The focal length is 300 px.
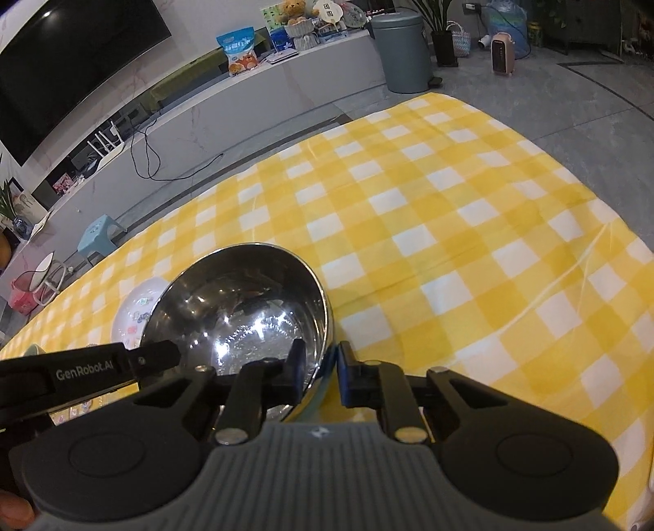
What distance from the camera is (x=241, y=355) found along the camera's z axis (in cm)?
18.0

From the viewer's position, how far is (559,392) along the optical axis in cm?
13.6

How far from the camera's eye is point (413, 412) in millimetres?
65

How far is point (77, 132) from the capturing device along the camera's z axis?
46.32 inches

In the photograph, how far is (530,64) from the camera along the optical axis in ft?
3.79

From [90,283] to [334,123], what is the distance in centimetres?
112.8

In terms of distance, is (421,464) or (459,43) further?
(459,43)

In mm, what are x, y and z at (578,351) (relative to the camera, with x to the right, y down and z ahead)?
(168, 50, 144)

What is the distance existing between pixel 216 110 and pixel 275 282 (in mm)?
1380

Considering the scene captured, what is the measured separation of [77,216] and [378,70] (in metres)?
1.79

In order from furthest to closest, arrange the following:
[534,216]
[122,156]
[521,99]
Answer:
[122,156], [521,99], [534,216]

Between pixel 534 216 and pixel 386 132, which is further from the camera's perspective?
pixel 386 132

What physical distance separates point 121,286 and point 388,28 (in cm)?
133.1

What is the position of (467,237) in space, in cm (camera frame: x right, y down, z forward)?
(11.6, -3.0, 22.3)

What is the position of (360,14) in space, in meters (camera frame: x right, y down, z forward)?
(0.199, -1.353, 1.146)

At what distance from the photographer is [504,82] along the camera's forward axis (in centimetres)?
107.2

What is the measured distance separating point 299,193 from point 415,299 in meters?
0.18

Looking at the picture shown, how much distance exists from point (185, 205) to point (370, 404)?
388 millimetres

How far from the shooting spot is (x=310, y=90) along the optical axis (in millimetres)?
1277

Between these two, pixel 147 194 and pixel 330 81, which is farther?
pixel 147 194

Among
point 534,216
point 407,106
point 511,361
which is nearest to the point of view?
point 511,361

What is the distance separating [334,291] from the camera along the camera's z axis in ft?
0.77

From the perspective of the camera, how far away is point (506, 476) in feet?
0.13
